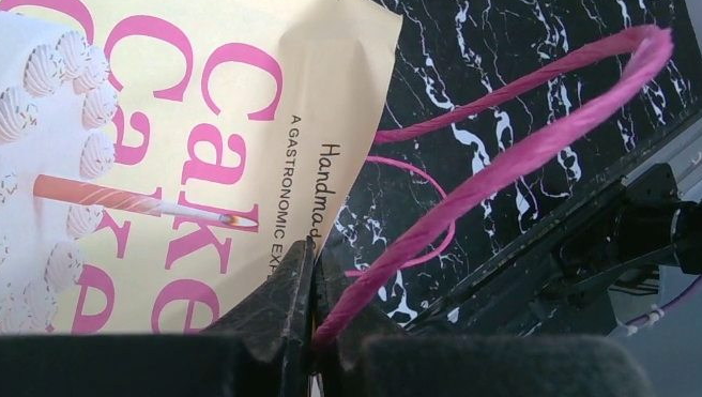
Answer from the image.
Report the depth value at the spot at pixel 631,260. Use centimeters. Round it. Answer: 45
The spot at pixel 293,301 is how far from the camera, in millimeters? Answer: 95
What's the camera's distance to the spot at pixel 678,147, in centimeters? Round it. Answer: 55
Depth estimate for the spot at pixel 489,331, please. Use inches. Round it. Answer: 16
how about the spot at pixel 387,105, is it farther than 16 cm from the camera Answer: Yes.
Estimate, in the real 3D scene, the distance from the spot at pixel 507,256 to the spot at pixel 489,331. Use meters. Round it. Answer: 0.07
